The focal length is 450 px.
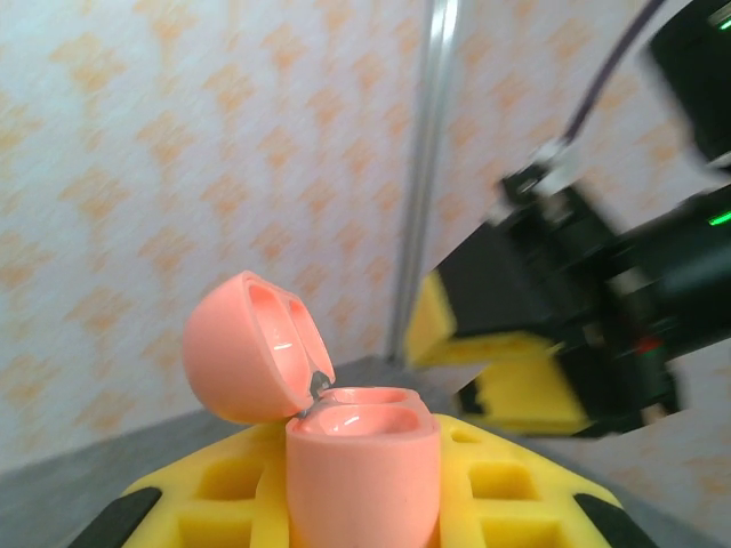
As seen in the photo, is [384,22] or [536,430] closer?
[536,430]

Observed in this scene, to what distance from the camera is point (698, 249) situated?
6.35 inches

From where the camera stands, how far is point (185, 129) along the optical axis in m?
0.49

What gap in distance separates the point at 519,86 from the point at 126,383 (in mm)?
649

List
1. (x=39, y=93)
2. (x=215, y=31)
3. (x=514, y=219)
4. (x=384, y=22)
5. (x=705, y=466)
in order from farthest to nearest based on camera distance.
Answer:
(x=384, y=22) > (x=705, y=466) > (x=215, y=31) > (x=39, y=93) > (x=514, y=219)

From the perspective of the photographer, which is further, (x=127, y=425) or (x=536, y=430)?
(x=127, y=425)

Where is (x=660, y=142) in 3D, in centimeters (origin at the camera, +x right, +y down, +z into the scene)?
(35.3, -15.6, 52.3)

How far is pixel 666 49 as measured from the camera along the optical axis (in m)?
0.18

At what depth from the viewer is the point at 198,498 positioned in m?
0.06

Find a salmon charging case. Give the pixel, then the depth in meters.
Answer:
(363,467), 0.051 meters

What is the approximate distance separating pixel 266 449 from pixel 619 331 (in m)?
0.15

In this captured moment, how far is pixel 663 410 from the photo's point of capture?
20.3cm

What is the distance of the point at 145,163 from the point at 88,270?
12.6cm

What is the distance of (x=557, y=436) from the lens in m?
0.23

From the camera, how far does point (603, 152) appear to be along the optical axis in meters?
0.57

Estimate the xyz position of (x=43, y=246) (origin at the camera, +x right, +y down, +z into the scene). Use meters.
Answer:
(-0.307, -0.028, 0.433)

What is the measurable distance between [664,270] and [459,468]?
13.6cm

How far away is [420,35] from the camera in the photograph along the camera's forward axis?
2.273 ft
